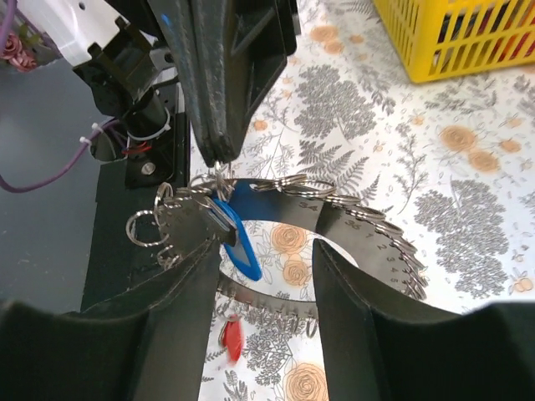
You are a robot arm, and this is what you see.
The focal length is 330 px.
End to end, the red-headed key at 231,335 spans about four centimetres.
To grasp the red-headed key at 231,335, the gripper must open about two centimetres.
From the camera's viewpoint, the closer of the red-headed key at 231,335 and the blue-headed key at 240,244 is the blue-headed key.
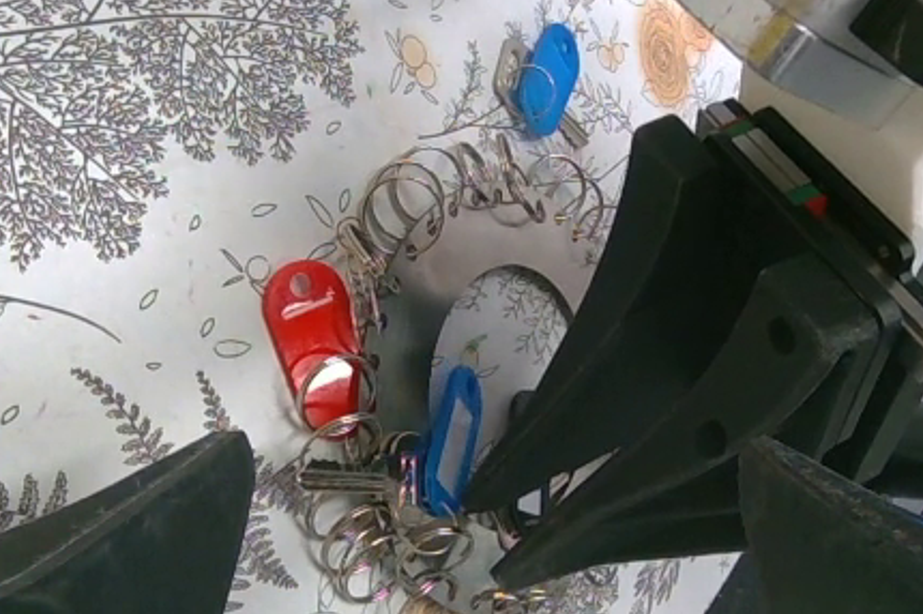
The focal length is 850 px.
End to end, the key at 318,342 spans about four centimetres.
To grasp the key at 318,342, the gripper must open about two centimetres.
